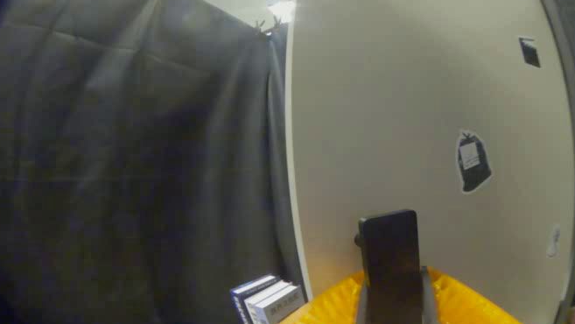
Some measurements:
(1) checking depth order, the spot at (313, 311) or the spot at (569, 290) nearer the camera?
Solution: the spot at (313, 311)
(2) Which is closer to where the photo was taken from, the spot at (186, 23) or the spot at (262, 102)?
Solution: the spot at (186, 23)
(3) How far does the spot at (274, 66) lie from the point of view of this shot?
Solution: 1.145 meters
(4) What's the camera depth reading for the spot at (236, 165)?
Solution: 0.986 meters
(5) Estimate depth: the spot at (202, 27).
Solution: 0.888 meters
